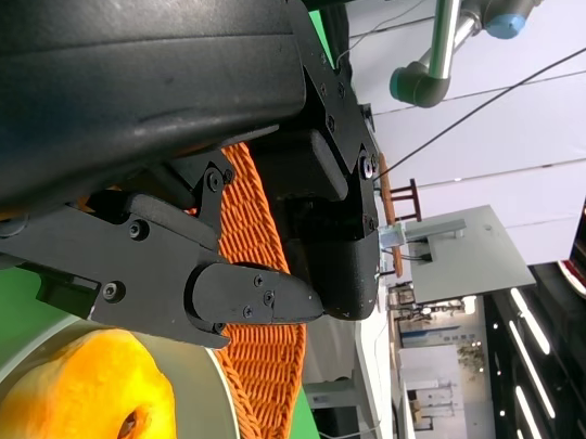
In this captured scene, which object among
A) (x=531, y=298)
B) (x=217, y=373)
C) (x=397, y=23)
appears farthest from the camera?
(x=531, y=298)

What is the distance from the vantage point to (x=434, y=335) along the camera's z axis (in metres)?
5.303

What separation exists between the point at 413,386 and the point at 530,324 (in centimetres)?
163.9

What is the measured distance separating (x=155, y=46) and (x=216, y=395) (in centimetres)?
23.5

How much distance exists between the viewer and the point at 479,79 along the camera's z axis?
1743 millimetres

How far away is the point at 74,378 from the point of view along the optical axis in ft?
0.598

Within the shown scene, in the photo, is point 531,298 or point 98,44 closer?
point 98,44

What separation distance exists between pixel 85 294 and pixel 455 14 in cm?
136.3

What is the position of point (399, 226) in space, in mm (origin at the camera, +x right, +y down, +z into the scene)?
(246, 15, 969)

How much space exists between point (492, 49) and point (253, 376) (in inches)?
67.70

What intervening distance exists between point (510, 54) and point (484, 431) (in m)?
5.114

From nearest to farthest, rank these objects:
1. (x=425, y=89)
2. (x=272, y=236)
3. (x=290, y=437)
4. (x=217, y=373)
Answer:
(x=217, y=373) < (x=272, y=236) < (x=290, y=437) < (x=425, y=89)

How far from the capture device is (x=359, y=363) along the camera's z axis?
1166 millimetres

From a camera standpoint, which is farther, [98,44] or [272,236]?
[272,236]

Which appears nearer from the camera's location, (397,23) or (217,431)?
(217,431)

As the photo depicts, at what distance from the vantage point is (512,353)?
16.713 feet

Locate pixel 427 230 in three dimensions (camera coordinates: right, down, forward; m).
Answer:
(0.474, 0.039, 1.479)

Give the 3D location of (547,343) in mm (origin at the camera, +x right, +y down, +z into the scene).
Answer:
(3144, 1528, 5010)

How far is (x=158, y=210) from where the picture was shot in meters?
0.111

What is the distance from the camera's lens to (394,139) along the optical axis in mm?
1943

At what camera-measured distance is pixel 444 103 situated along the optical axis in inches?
71.56

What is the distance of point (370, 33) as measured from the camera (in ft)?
5.506

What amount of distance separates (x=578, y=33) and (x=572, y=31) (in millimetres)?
25
